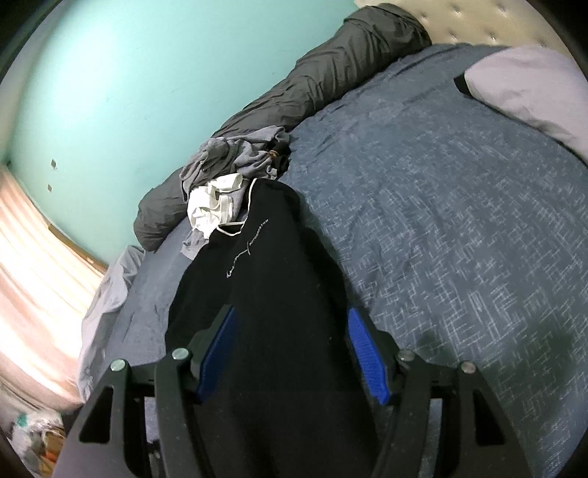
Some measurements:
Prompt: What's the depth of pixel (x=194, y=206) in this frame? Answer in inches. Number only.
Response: 24.4

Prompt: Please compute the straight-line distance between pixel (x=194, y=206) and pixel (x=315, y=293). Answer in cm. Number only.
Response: 54.7

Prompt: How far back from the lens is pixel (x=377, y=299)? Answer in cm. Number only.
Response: 21.4

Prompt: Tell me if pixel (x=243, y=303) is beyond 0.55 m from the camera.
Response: nope

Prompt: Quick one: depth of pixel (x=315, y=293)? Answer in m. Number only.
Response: 0.208

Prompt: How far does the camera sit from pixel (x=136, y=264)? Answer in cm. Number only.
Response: 128.9

